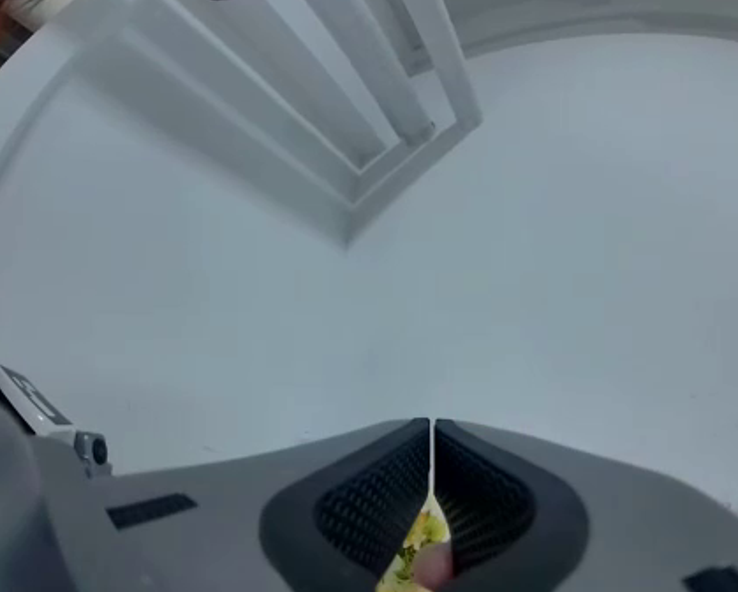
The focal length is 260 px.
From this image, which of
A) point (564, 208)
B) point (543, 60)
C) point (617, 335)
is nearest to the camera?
point (617, 335)

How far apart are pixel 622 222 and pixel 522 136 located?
1.435ft

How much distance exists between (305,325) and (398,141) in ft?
2.612

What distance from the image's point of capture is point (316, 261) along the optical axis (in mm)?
885

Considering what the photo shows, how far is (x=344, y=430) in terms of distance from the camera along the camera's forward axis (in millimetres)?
794

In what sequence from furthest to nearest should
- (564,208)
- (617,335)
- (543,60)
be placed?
1. (543,60)
2. (564,208)
3. (617,335)

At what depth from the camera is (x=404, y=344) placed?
750 millimetres

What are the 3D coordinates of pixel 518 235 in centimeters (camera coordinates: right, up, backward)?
(39.6, 16.7, -62.6)

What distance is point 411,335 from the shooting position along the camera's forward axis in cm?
74.4

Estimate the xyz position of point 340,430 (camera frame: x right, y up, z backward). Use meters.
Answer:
(-0.101, -0.419, -0.802)

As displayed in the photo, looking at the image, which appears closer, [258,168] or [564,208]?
[564,208]

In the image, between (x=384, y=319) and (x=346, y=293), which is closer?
(x=384, y=319)

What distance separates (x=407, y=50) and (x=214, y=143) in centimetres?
131.0

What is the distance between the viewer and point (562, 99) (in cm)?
62.8

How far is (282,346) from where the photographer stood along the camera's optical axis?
74.9cm

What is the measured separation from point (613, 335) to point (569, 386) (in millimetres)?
158

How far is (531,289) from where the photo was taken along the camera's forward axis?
0.575 metres

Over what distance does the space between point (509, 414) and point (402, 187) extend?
31.78 inches

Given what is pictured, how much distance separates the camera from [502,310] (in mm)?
607

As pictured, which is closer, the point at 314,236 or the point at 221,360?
the point at 221,360

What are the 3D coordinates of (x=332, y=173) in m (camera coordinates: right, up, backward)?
(-0.152, 0.457, -0.971)

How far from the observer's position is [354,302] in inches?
35.31

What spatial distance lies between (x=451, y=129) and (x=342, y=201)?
0.498 meters
